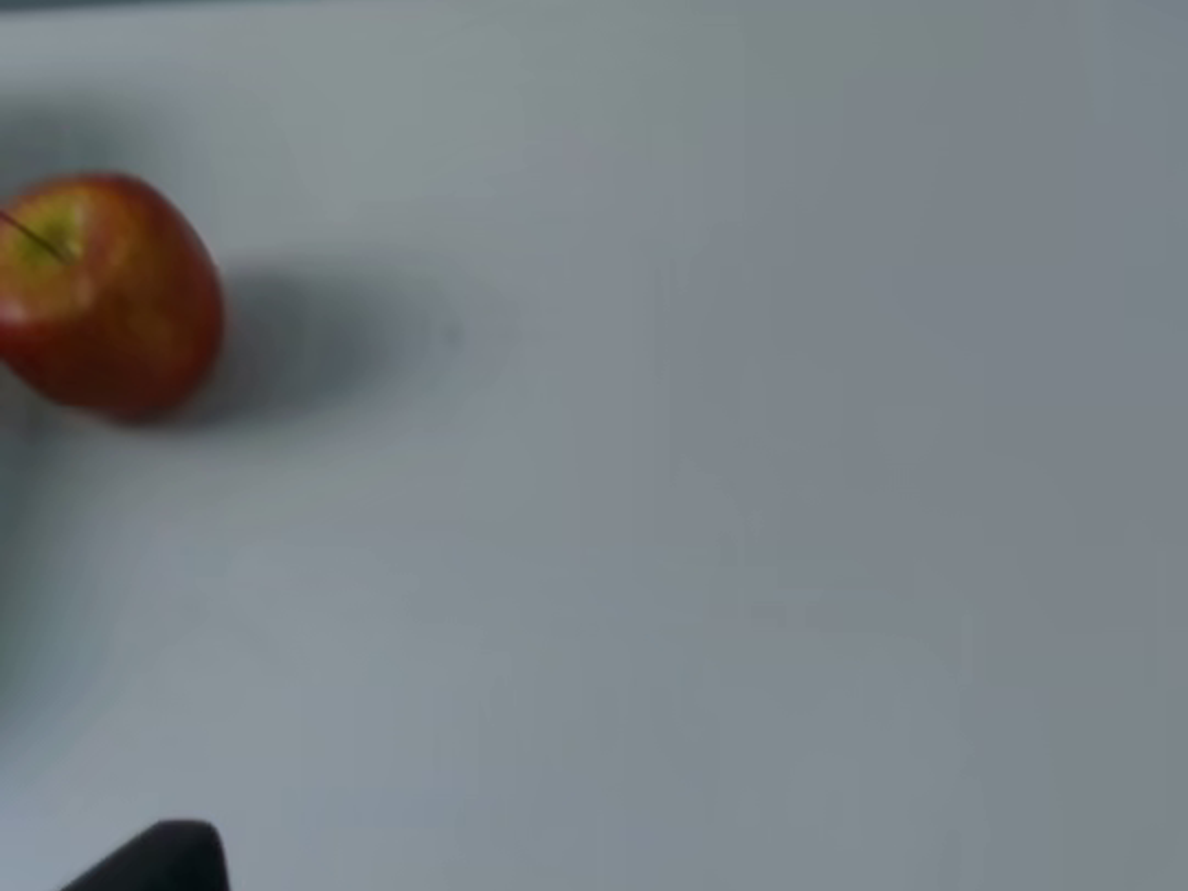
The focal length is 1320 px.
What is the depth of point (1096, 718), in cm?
41.5
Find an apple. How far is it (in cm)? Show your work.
Position in the image: (108, 292)
Edges: (113, 174), (113, 418)
Span in the image = 418 - 174 = 244 px
Actual span: about 8.5 cm
Distance from the camera = focal length * actual span / span in the image = 1320 * 8.5 / 244 = 46.0 cm
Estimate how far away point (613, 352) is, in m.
0.502
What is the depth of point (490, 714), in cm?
43.4
